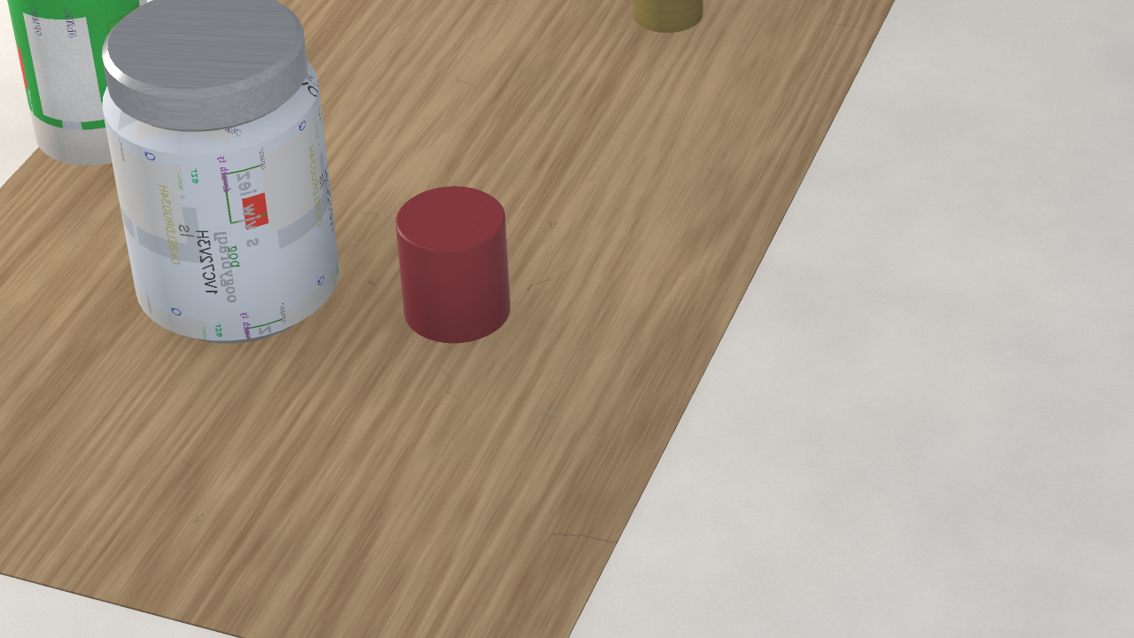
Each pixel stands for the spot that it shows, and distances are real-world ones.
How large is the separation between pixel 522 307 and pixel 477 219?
1.54 inches

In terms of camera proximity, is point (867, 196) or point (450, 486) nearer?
point (450, 486)

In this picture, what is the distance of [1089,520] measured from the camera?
69.4 cm

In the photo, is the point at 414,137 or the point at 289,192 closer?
the point at 289,192

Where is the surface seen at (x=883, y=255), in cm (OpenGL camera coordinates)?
(10.4, 2.1, -79.4)

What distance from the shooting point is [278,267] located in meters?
0.748

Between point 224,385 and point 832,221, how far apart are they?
21.0cm

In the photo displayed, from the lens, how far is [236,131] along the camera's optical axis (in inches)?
28.22

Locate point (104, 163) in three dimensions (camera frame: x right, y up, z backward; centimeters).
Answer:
(-16.1, 5.4, -84.7)

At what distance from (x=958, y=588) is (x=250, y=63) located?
25.5cm

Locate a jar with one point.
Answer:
[220, 167]

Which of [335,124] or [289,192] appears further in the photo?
[335,124]

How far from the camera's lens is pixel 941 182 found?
2.704ft

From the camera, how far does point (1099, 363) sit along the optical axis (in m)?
0.748

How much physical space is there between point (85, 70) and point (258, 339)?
0.124 metres

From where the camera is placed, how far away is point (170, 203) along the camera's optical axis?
2.389 feet

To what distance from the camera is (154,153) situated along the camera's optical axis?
0.718 metres

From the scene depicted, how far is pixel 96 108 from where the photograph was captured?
832 millimetres
